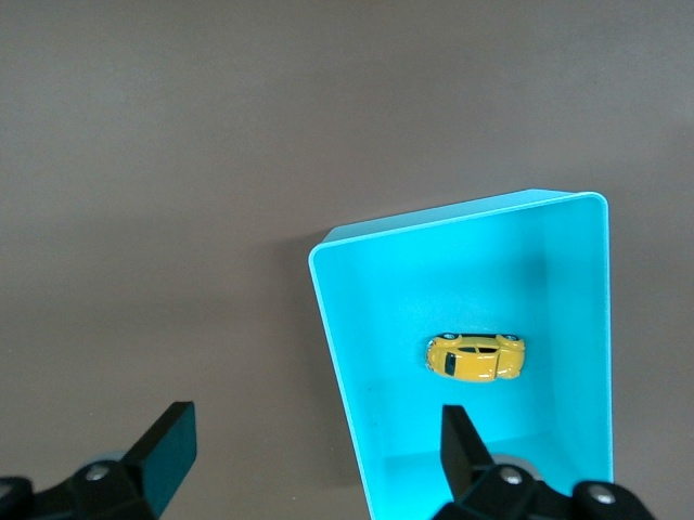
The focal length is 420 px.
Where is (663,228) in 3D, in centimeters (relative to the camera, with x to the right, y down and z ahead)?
(32.5, -3.5, 43.0)

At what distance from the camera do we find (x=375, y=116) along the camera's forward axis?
0.40m

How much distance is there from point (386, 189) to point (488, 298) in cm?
16.4

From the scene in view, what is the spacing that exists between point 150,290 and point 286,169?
0.20 metres

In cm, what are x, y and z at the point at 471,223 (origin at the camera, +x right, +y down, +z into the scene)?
(12.5, -3.9, 43.2)

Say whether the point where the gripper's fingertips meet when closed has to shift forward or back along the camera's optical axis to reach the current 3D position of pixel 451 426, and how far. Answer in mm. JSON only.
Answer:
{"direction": "back", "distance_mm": 33}

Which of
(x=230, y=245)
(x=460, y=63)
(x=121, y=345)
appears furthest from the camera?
(x=121, y=345)

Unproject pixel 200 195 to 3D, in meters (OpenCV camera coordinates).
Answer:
(-0.153, -0.068, 0.427)

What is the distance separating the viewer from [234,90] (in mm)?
398

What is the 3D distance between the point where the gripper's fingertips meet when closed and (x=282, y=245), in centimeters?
29.5

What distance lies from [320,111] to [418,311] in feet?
0.76

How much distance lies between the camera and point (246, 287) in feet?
1.50

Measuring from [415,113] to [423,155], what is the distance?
0.04m

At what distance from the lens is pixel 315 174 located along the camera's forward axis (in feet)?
1.38

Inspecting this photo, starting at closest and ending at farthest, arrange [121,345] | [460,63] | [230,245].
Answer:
[460,63]
[230,245]
[121,345]

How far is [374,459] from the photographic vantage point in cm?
46.6

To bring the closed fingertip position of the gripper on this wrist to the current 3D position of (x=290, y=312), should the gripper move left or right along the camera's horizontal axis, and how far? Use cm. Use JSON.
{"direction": "left", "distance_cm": 5.5}

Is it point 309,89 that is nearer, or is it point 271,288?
point 309,89

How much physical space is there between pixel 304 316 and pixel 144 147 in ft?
0.78

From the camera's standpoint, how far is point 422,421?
0.50 metres

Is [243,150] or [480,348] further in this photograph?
[480,348]

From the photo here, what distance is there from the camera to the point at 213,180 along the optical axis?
423 mm

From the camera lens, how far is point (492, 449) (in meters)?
0.50

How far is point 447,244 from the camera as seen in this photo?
1.440ft

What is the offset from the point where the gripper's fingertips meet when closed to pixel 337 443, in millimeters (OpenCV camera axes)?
(-4, 165, 352)

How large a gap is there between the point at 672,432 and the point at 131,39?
0.73 meters

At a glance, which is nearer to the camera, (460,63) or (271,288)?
(460,63)
